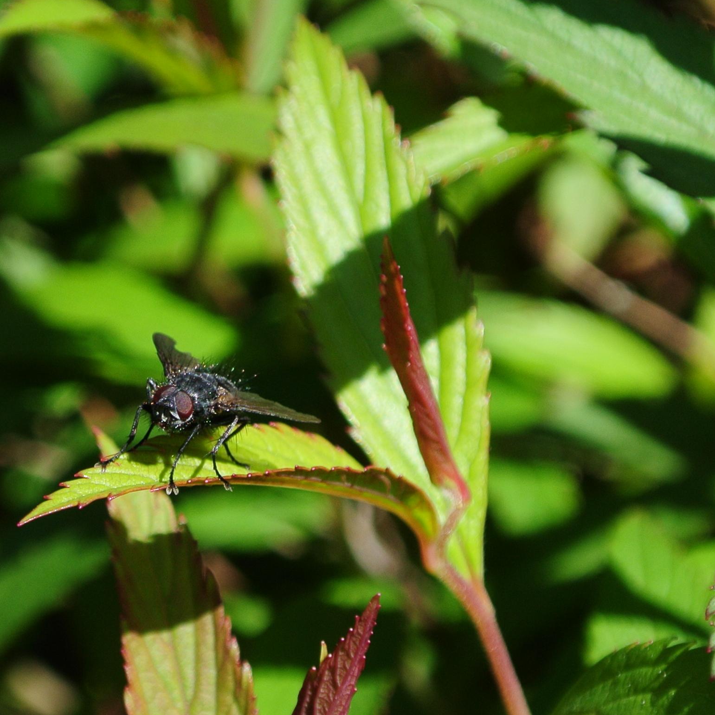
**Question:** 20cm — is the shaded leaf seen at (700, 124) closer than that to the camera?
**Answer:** yes

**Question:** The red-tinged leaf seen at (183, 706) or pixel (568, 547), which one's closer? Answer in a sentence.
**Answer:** Comparing pixel (568, 547) and the red-tinged leaf seen at (183, 706), the smaller distance from the camera belongs to the red-tinged leaf seen at (183, 706).

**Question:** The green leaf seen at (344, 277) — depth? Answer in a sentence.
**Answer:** The range from the camera to the green leaf seen at (344, 277) is 7.9cm.

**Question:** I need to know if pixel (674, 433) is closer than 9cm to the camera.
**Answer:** no

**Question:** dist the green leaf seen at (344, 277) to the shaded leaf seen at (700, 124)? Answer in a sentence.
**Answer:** The distance of the green leaf seen at (344, 277) from the shaded leaf seen at (700, 124) is about 1.9cm.

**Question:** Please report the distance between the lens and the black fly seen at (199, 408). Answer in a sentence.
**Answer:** The distance from the camera to the black fly seen at (199, 408) is 8.4cm.

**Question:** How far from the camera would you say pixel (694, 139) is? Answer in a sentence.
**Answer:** Pixel (694, 139) has a depth from the camera of 8.2cm.

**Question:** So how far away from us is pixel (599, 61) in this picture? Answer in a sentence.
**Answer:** In this image, the depth of pixel (599, 61) is roughly 8.4cm.

